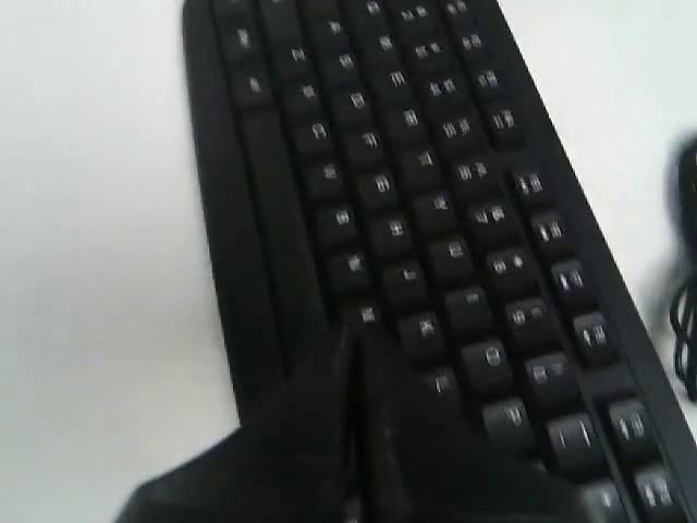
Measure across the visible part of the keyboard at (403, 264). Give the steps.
Physical span ~ 14.4 cm
Endpoints: (216, 286), (603, 241)
Span in pixels = sqrt((603 - 216)**2 + (286 - 241)**2) = 390 px
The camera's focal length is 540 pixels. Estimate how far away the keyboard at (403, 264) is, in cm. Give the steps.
Depth = focal length * physical span / span in pixels = 540 * 14.4 / 390 = 19.9 cm
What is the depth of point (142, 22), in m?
0.252
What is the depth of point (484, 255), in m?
0.197
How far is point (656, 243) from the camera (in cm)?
22.0
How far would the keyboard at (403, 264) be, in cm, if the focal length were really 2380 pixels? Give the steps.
Depth = focal length * physical span / span in pixels = 2380 * 14.4 / 390 = 87.9 cm
